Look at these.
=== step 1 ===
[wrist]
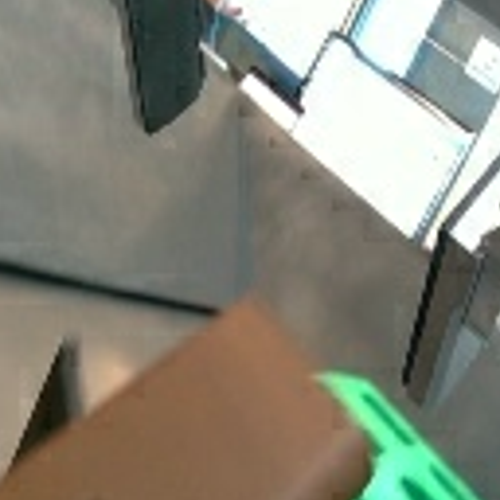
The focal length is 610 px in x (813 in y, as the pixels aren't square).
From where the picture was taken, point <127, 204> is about 0.500 m away.
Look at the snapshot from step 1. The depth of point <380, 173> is 2.465 m.
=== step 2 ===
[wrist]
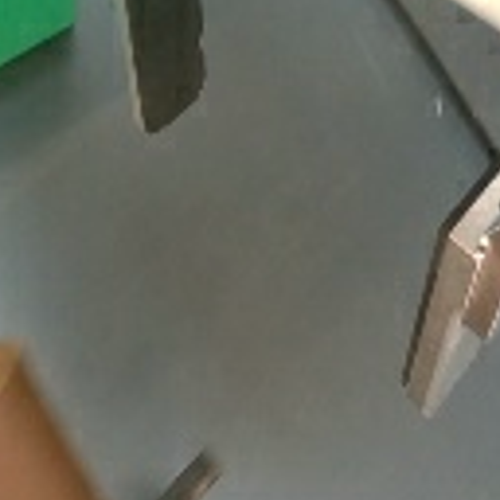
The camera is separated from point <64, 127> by 0.254 m.
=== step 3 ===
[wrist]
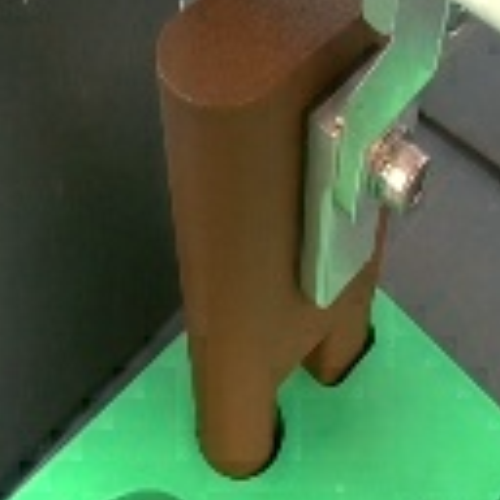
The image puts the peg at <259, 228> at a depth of 0.131 m.
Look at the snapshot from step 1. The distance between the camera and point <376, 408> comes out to 0.497 m.
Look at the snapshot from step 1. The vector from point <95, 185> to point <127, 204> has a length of 0.035 m.
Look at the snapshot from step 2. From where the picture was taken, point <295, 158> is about 0.282 m away.
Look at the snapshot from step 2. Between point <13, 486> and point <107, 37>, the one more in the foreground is point <13, 486>.
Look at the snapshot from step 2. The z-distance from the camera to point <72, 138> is 0.253 m.
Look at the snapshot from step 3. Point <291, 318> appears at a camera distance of 0.158 m.
